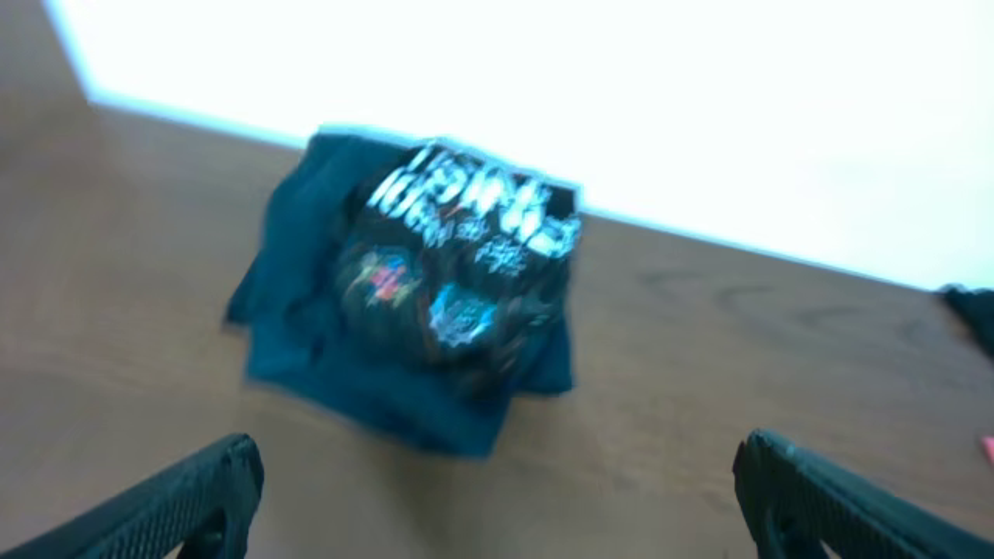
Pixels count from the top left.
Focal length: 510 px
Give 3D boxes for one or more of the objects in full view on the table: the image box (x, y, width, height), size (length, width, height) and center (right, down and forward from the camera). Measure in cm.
- black cloth: [227, 134, 352, 323], [32.0, 24.8, 13.4], [-7.7, -0.8, 45.2] cm

